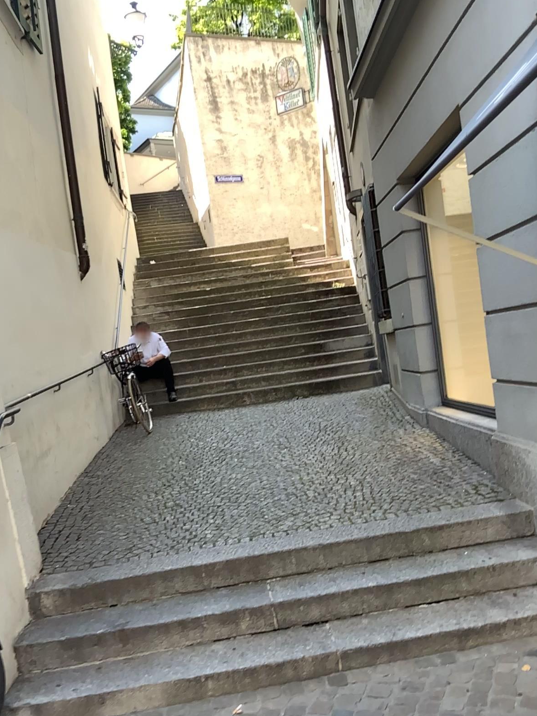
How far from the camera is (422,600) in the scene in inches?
138

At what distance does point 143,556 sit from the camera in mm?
3938

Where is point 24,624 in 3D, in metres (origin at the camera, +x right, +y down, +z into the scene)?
(-1.19, 1.30, 3.50)

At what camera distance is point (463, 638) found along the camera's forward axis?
3.28 m

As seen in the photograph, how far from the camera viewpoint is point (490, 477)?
4530 mm

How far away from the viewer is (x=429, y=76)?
4.68 meters

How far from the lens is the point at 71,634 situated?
342 cm

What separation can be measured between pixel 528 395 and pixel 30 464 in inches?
115

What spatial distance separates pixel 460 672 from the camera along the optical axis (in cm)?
299

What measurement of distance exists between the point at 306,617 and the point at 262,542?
56 centimetres

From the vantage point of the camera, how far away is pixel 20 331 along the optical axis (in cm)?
487

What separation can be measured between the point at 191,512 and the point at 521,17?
3277mm

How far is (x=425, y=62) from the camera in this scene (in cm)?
476

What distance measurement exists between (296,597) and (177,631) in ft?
1.97

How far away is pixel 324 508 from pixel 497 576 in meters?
1.15

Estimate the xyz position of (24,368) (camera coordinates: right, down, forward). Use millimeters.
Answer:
(-1608, 73, 4779)

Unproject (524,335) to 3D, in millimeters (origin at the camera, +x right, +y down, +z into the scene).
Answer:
(1282, -115, 3639)
